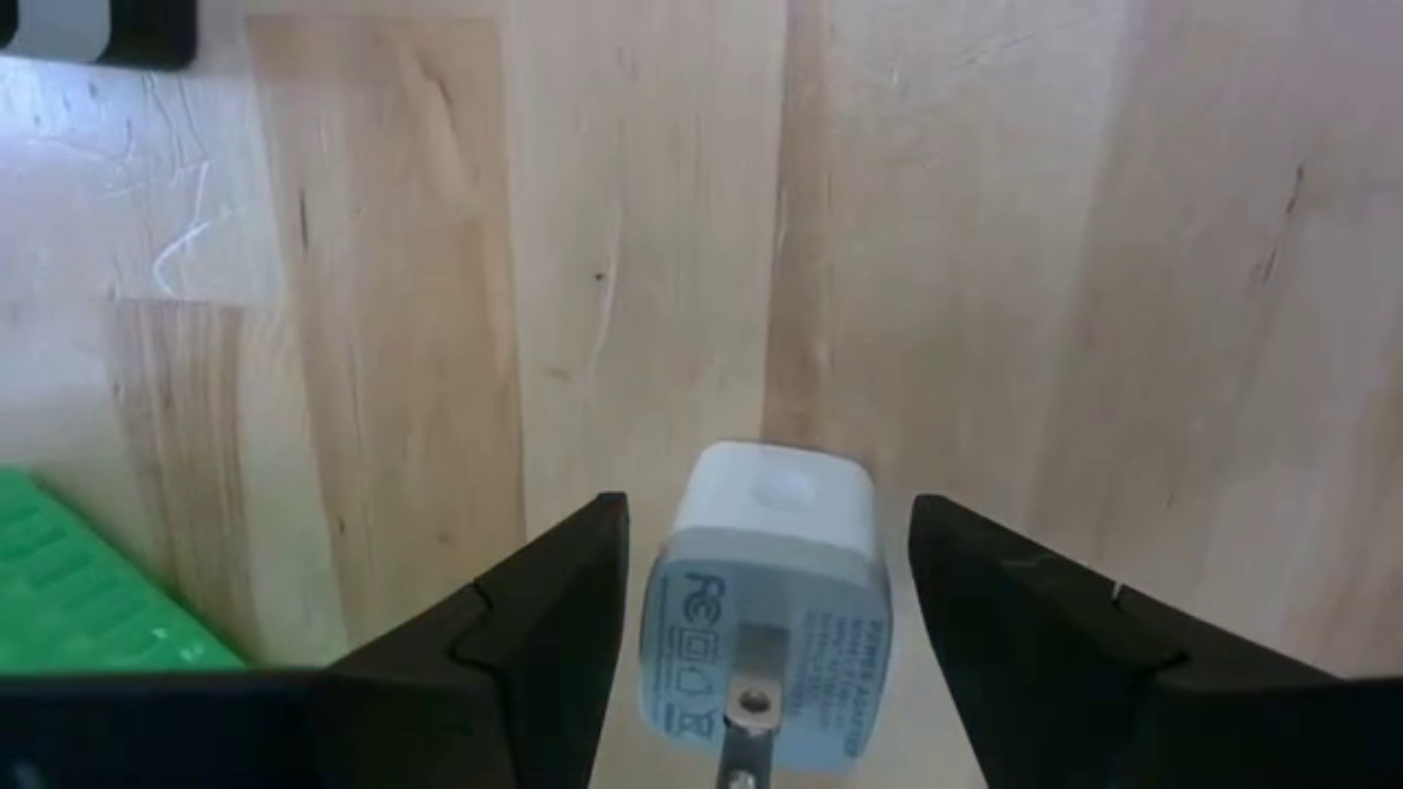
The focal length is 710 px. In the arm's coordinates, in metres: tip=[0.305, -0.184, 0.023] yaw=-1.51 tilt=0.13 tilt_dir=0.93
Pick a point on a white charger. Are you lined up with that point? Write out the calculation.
White charger: pixel (755, 603)
Going straight down, the gripper lands at: (773, 524)
Gap right in the image: about -0.002 m
Gap up in the image: about -0.004 m
Image right, in the arm's axes = (cos(yaw), sin(yaw)) = (cos(-1.51), sin(-1.51)) = (0.061, -0.998)
Image up, in the arm's axes = (-sin(yaw), cos(yaw)) = (0.998, 0.061)
Move = gap right * image right + gap up * image up = -0.002 * (0.061, -0.998) + (-0.004) * (0.998, 0.061) = (-0.004, 0.002) m
Target = tip + move = (0.305, -0.184) + (-0.004, 0.002) = (0.301, -0.182) m
Length of the move = sqrt((-0.004)^2 + 0.002^2) = 0.004 m
Lined up (within 0.02 m)? 0.004 < 0.02, so yes
